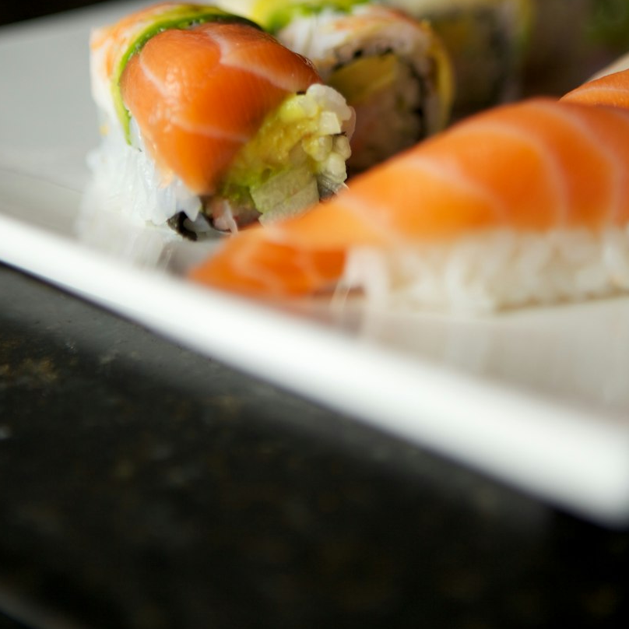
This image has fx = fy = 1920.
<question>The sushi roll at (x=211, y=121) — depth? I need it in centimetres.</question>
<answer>32 centimetres</answer>
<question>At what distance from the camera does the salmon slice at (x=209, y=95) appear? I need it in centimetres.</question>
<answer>32 centimetres</answer>
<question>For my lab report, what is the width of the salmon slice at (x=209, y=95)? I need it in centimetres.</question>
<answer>3 centimetres</answer>
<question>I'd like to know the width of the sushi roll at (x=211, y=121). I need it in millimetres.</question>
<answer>46 millimetres</answer>
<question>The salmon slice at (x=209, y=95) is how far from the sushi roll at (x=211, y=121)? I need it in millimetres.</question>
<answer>4 millimetres</answer>
